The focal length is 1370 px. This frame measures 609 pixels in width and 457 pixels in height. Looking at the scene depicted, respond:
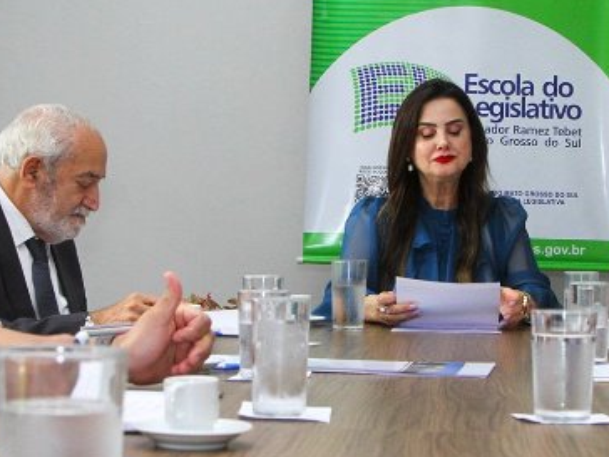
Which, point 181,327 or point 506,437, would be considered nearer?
point 506,437

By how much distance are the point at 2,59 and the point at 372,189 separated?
1689 millimetres

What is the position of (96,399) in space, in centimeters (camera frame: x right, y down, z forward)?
(-12, 10, 82)

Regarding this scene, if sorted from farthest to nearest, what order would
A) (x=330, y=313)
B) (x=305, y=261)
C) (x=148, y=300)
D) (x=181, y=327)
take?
(x=305, y=261) > (x=330, y=313) > (x=148, y=300) > (x=181, y=327)

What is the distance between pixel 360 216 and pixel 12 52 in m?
2.09

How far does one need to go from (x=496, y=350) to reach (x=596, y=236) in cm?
238

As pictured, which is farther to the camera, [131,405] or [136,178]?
[136,178]

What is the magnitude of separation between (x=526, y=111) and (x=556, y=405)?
346cm

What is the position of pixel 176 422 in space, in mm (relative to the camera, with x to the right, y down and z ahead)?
(-147, 223, 1576)

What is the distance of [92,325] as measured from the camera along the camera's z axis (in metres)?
2.95

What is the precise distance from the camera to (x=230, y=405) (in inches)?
76.0

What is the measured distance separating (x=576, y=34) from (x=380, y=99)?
0.78m

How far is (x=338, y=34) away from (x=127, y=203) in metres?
1.17

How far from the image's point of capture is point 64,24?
569 centimetres

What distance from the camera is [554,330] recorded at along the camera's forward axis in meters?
1.78

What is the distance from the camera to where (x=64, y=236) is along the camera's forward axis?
3854mm

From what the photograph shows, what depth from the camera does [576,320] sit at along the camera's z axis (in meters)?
1.78

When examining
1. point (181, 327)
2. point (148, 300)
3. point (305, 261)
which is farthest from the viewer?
point (305, 261)

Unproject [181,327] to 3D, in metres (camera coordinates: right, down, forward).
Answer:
(-0.19, 0.15, 2.12)

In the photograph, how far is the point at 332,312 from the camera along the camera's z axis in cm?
370

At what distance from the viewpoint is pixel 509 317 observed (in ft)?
11.7

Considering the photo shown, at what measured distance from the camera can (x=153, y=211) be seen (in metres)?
5.70
